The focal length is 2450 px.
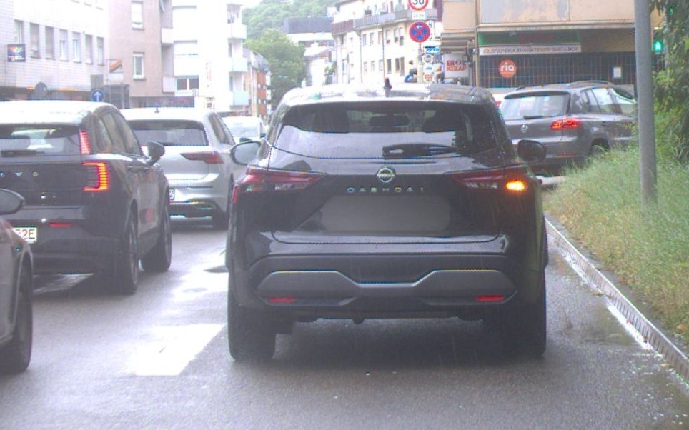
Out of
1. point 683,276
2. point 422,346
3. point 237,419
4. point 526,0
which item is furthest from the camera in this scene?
point 526,0

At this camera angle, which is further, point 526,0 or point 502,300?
point 526,0

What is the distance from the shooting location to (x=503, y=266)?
13.1 meters

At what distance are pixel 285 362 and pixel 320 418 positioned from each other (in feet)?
3.21

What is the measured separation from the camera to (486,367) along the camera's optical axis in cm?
1341

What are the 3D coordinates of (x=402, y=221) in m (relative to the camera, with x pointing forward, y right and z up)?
(13.13, 0.31, -0.03)

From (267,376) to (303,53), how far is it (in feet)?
5.72

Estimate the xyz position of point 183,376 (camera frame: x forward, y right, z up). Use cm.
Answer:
(1354, -88, -88)

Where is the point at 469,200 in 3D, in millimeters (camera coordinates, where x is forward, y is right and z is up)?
(13051, 667, 76)

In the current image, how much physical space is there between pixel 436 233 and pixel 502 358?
794 millimetres

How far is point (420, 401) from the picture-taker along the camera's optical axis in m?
12.9

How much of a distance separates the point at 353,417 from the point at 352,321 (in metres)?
0.78

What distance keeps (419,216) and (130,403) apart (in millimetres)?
1821

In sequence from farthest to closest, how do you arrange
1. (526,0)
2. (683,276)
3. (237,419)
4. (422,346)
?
(526,0)
(683,276)
(422,346)
(237,419)

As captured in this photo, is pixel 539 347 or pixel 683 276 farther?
pixel 683 276

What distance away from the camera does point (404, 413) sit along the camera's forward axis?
13.0 m

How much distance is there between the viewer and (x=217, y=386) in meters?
13.1

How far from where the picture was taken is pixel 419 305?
1307cm

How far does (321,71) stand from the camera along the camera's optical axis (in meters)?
13.1

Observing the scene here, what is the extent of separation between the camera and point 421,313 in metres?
13.1

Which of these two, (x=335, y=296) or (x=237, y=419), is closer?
(x=237, y=419)

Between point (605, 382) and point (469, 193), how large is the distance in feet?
4.10

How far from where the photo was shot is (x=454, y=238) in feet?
43.0
